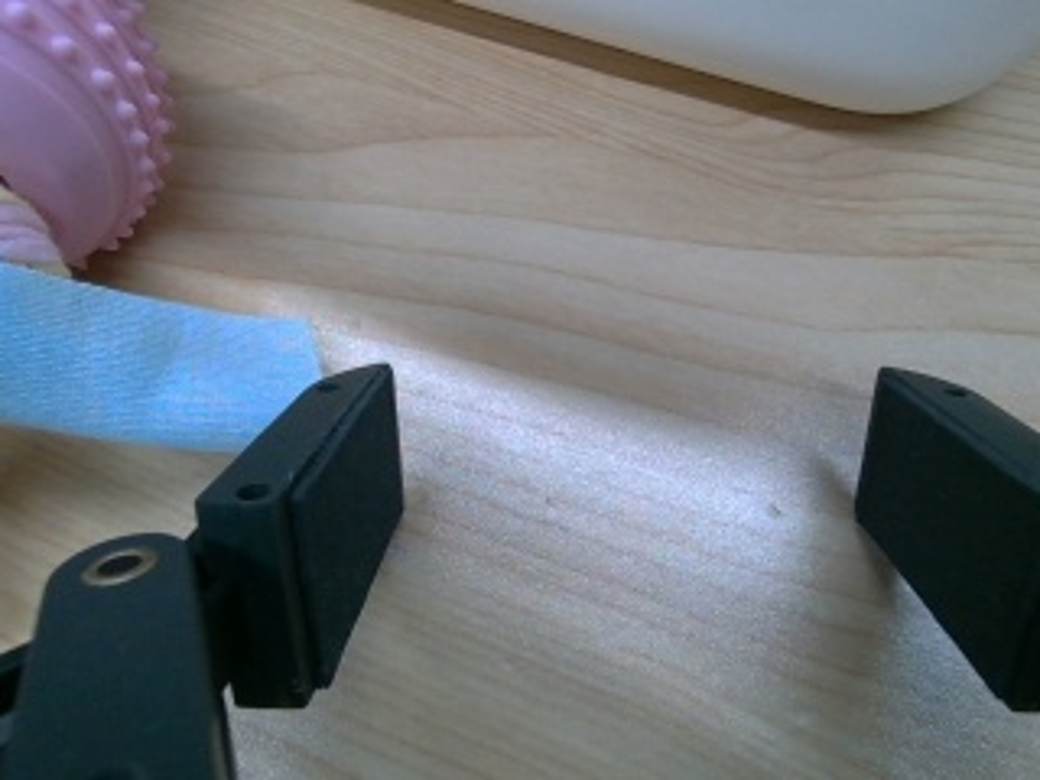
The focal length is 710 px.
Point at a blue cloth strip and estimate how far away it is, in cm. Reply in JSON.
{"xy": [47, 352], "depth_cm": 8.8}
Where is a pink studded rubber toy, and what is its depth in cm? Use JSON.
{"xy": [21, 79], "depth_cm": 9.0}
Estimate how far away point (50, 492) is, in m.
0.10
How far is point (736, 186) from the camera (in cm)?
13.4
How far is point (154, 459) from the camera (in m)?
0.11
